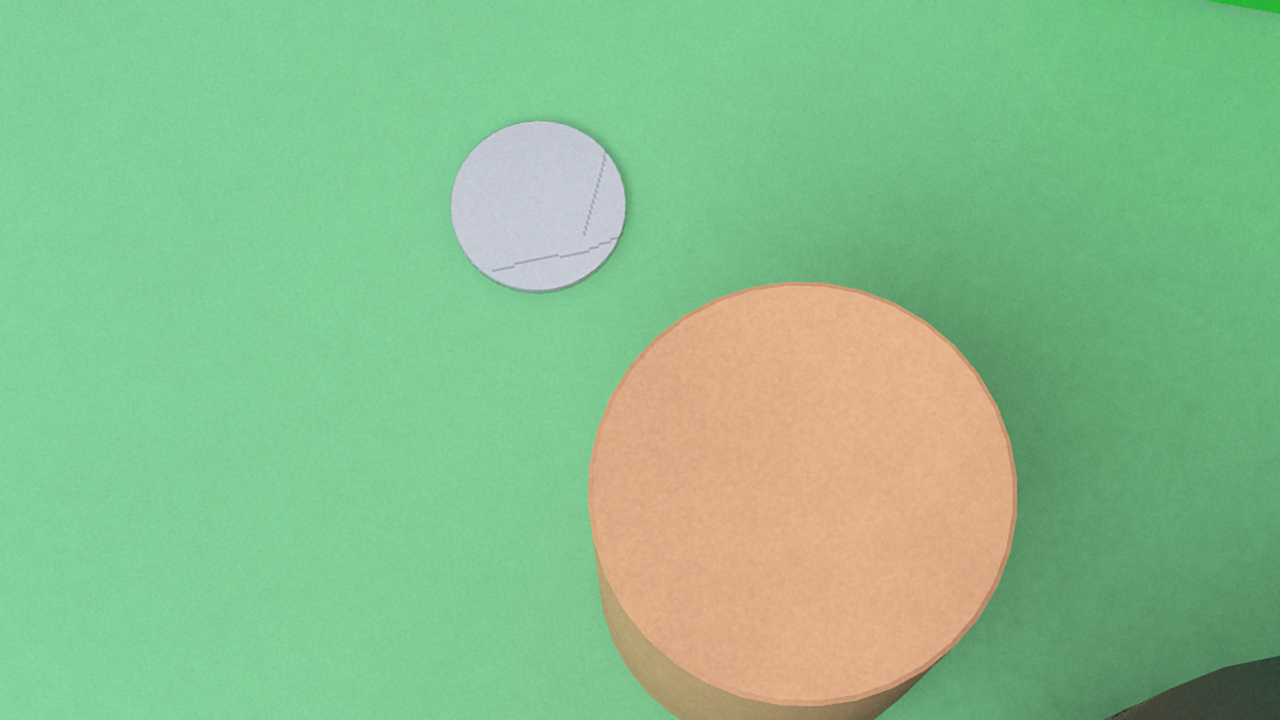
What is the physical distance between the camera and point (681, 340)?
320mm

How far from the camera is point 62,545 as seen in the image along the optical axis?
1.269 feet

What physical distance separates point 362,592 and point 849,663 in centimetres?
9.5

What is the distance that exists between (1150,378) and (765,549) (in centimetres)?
9.7

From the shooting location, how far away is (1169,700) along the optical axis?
0.795 feet

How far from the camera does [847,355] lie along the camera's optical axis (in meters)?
0.320

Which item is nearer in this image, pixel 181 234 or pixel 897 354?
pixel 897 354

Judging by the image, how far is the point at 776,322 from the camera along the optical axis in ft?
1.052

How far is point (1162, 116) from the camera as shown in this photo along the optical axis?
15.70 inches

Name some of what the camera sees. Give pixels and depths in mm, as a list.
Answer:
- coin (538, 207): 394 mm

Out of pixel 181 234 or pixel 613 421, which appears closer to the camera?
pixel 613 421

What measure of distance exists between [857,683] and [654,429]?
0.037 meters

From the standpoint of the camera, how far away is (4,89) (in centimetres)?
40.0

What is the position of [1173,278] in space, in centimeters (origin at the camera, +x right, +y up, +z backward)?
(7.5, 1.1, -39.4)

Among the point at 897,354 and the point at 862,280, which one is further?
the point at 862,280

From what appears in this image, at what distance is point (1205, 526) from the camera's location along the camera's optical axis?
387 millimetres

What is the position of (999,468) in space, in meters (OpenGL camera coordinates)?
(0.041, -0.012, -0.317)

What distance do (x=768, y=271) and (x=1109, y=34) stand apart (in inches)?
2.38
